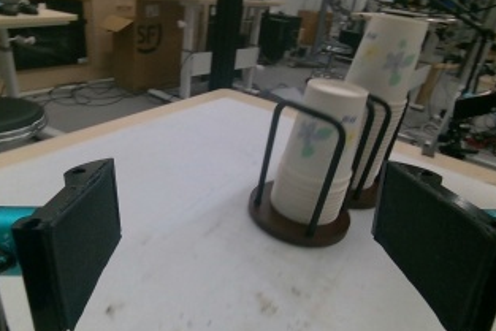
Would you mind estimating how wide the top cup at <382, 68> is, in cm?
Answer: Somewhere near 5.9 cm.
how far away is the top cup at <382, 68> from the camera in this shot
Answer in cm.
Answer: Maybe 34.3 cm.
